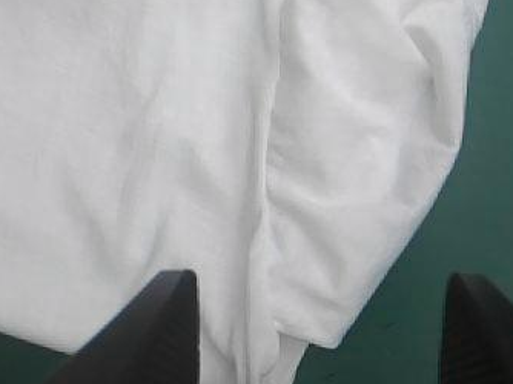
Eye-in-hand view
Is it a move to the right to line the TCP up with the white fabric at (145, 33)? No.
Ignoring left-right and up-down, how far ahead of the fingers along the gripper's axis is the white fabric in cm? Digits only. 23
